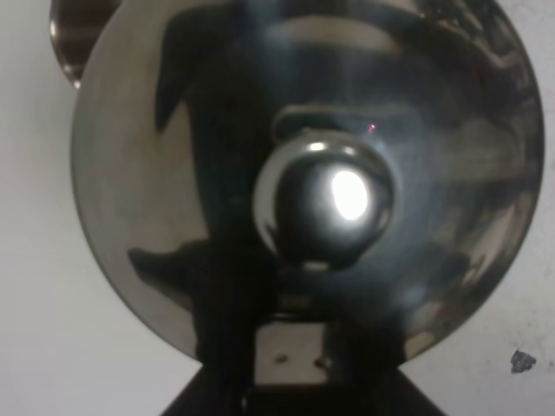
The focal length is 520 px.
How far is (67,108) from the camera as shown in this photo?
0.915 feet

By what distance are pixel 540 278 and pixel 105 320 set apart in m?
0.241

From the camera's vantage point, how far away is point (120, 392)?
1.111 ft

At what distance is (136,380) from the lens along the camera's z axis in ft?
1.083

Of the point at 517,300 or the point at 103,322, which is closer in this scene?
the point at 517,300

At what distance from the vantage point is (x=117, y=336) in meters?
0.323

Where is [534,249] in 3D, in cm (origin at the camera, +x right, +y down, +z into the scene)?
(10.7, 1.6, 22.5)

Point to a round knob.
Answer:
(323,204)

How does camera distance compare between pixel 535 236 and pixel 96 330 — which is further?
pixel 96 330

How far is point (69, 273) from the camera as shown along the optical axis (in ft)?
1.045

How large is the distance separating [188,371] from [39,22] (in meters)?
0.206

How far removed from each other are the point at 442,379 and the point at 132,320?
178 millimetres

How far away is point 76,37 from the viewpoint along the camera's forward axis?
0.232 meters

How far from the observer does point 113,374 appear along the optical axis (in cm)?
33.6

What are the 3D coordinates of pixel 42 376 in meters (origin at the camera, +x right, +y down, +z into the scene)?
(-0.161, 0.111, 0.358)

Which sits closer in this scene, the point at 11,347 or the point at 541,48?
the point at 541,48

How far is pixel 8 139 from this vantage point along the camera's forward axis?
29.9 cm
